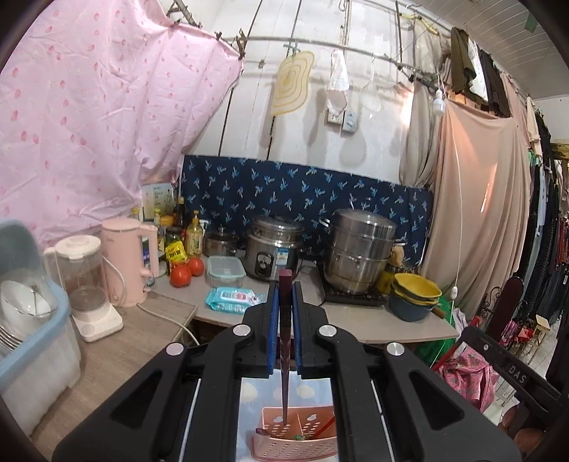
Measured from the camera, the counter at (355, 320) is 74 cm away.
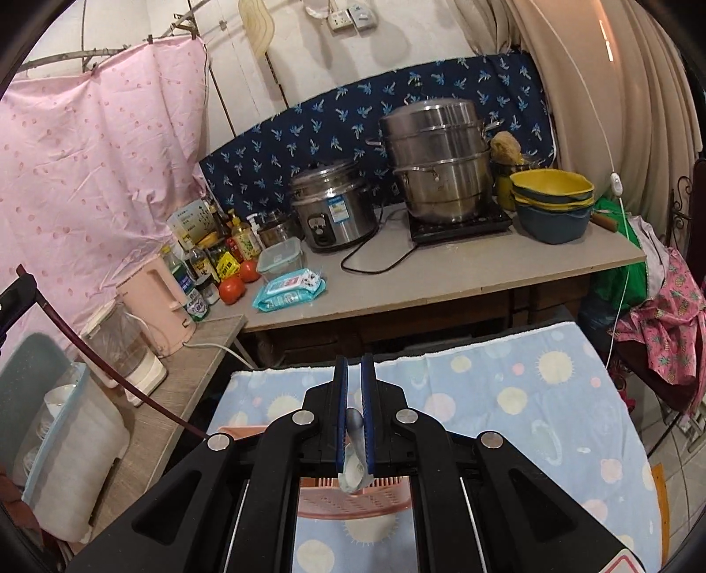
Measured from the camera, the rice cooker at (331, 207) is 77 cm away.
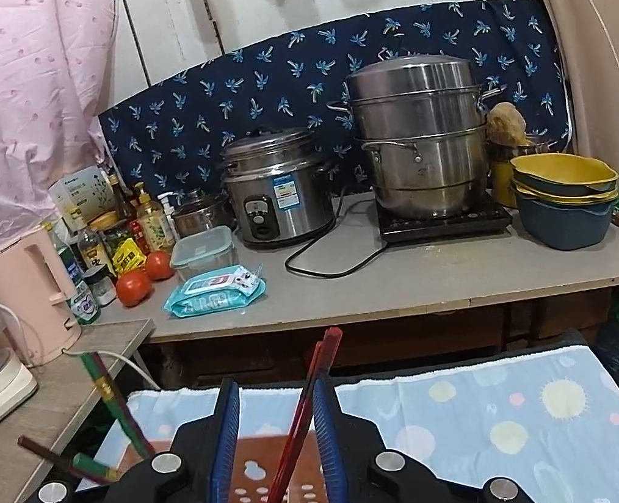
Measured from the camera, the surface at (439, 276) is 63 cm away.
